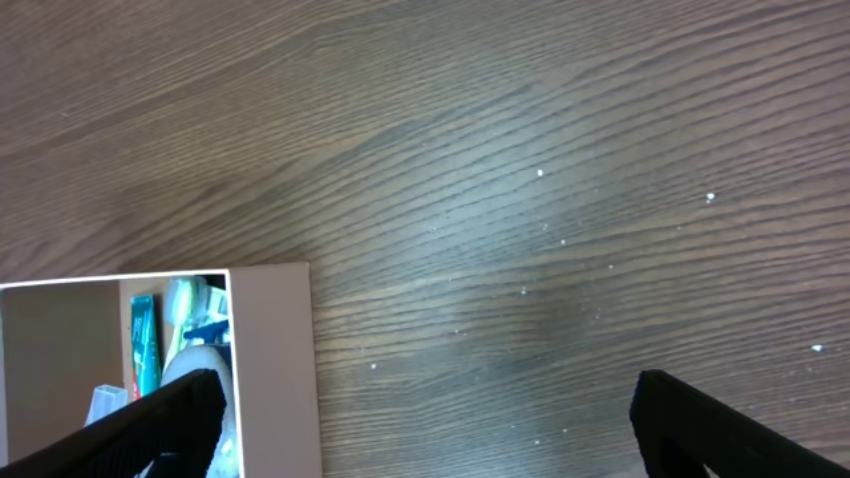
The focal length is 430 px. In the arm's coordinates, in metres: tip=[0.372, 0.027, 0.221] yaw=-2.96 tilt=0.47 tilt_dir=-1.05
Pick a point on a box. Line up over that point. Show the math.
Box: at (67, 356)
Spot straight below the gripper: (473, 289)
Offset right in the picture ≈ -0.322 m
Offset up in the picture ≈ -0.060 m
Picture right, in the arm's axes = (cos(yaw), sin(yaw)) = (cos(-2.96), sin(-2.96)) = (-0.984, -0.181)
Picture up, in the arm's axes = (-sin(yaw), cos(yaw)) = (0.181, -0.984)
Move = offset right × picture right + offset up × picture up = -0.322 × (-0.984, -0.181) + (-0.060) × (0.181, -0.984) = (0.306, 0.117) m
Target = tip + move = (0.372, 0.027) + (0.306, 0.117) = (0.678, 0.144) m
Distance to move = √(0.306² + 0.117²) = 0.328 m
Lined up before moving (within 0.02 m)? 0.328 ≥ 0.02, so no
